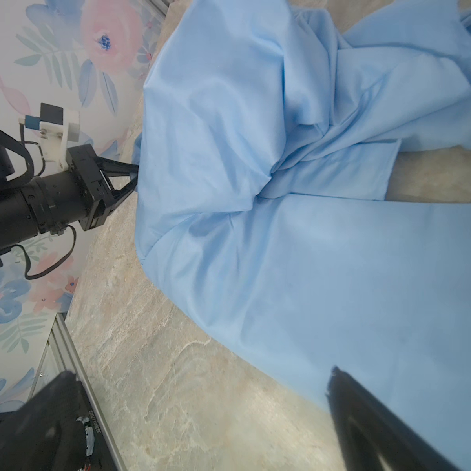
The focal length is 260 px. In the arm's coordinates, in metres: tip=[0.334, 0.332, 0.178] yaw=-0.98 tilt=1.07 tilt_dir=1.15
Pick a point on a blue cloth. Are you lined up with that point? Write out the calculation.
Blue cloth: pixel (447, 300)
Where the gripper would land if it went straight down: (346, 362)
Offset right in the image ~ 0.069 m
Offset up in the image ~ 0.037 m
Image right, in the arm's axes = (cos(yaw), sin(yaw)) = (cos(-0.98), sin(-0.98)) = (0.557, -0.830)
Image up, in the arm's axes = (-sin(yaw), cos(yaw)) = (0.830, 0.557)
Move = offset right * image right + offset up * image up = 0.069 * (0.557, -0.830) + 0.037 * (0.830, 0.557) = (0.069, -0.037) m
Target = tip + move = (0.334, 0.332) + (0.069, -0.037) = (0.403, 0.295) m
Length of the move = sqrt(0.069**2 + (-0.037)**2) = 0.078 m
Lined up (within 0.02 m)? 0.078 >= 0.02, so no
